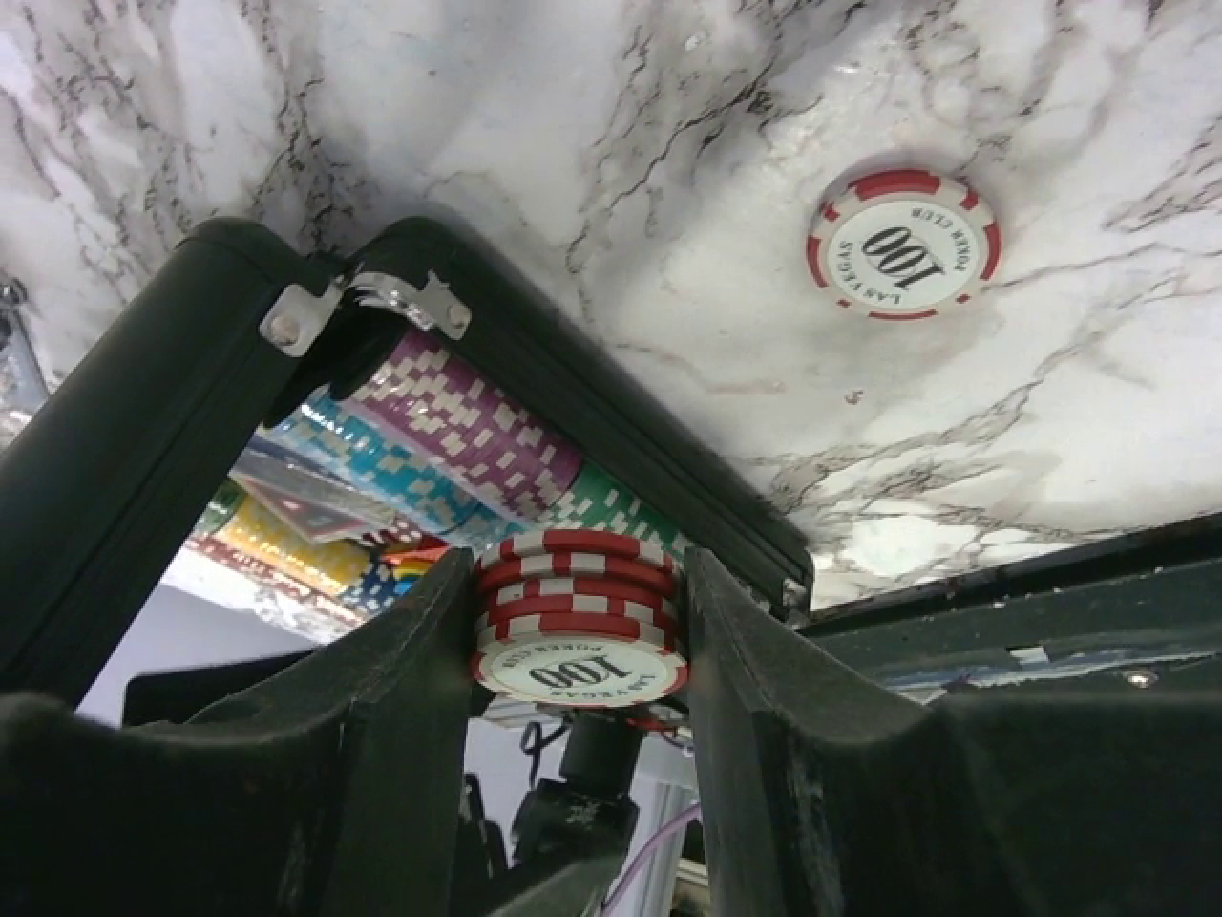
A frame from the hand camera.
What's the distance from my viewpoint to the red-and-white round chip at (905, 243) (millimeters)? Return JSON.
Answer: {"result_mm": 162}
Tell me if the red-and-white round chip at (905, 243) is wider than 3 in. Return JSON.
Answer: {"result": false}
